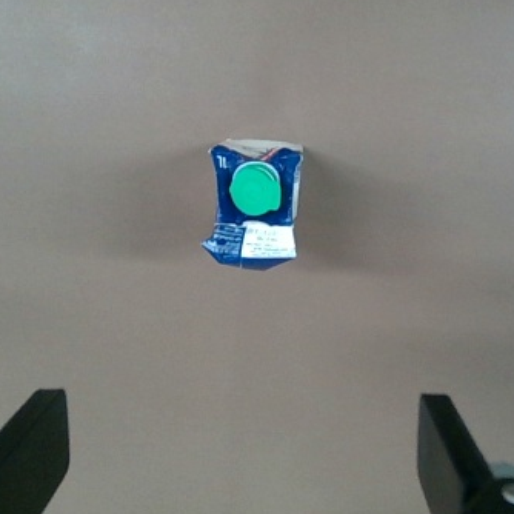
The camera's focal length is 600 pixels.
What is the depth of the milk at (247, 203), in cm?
39.0
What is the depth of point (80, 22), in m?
0.564
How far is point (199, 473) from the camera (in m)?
0.614
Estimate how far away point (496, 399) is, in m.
0.601
